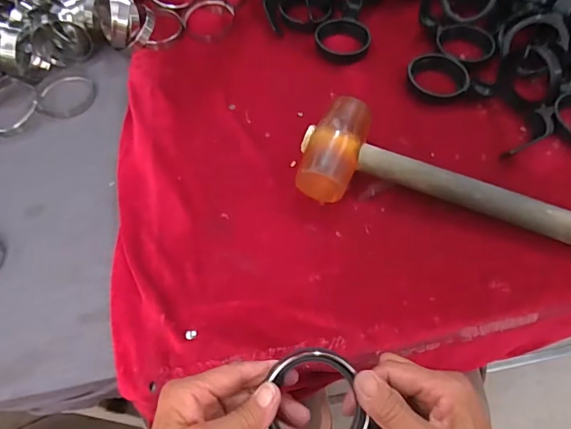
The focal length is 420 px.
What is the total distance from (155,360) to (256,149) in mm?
242

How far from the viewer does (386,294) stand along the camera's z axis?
0.394 m

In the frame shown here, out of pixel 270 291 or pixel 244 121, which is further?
pixel 244 121

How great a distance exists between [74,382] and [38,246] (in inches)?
5.82

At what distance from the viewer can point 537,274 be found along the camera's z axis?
1.302 feet

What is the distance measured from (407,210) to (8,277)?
1.331 ft

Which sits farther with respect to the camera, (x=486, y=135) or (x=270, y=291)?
(x=486, y=135)

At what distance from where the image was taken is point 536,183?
45.3cm

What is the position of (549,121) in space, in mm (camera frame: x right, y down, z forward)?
(290, -102, 466)

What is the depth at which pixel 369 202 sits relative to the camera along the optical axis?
444 mm

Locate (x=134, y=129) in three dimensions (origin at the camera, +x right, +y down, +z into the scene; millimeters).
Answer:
(-176, -99, 495)

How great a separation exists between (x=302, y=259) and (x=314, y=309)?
0.050 meters

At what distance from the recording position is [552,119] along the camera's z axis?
46.9 cm

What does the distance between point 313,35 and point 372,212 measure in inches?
10.46

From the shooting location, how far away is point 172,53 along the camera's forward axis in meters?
0.556

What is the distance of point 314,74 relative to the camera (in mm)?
537

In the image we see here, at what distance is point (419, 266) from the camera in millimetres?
403

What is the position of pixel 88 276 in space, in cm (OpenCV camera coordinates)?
(-19.4, 6.1, 41.9)

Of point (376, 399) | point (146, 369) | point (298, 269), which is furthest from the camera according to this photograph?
point (298, 269)

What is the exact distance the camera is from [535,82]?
523mm

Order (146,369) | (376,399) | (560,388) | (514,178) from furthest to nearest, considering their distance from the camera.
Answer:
(560,388) → (514,178) → (146,369) → (376,399)

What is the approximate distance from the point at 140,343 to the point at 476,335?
0.298 metres
